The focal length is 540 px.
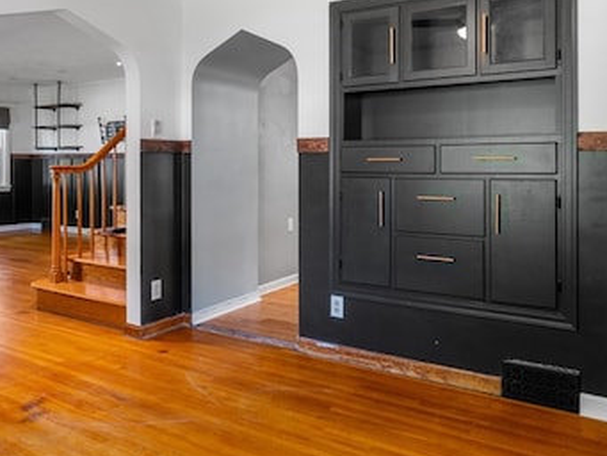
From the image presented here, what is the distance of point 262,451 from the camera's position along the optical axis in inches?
95.1

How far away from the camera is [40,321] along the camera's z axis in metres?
4.27

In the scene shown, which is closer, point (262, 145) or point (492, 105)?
point (492, 105)

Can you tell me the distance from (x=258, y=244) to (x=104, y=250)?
146 cm

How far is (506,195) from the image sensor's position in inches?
113

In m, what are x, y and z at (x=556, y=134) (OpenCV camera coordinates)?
(1.30, -0.49, 2.72)

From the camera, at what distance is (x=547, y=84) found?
286 cm

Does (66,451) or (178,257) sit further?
(178,257)

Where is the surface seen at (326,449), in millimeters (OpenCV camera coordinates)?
(99, 948, 2431)

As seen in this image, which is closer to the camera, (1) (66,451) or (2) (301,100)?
(1) (66,451)

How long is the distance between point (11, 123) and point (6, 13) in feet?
25.8

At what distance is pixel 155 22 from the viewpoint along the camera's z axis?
12.4 feet

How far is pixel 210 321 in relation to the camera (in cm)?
431

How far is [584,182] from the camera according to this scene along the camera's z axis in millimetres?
2676

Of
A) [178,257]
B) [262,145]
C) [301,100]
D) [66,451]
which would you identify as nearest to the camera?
[66,451]

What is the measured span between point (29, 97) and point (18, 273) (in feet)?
16.6

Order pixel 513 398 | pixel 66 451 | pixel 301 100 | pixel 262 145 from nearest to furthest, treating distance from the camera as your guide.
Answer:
pixel 66 451 → pixel 513 398 → pixel 301 100 → pixel 262 145

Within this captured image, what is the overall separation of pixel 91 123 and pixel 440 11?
25.4ft

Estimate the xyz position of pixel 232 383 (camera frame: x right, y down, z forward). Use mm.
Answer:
(-404, 868, 3133)

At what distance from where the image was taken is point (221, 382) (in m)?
3.15

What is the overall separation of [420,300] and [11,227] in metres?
9.05

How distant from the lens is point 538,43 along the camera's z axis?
274cm

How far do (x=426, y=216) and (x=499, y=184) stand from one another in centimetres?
45
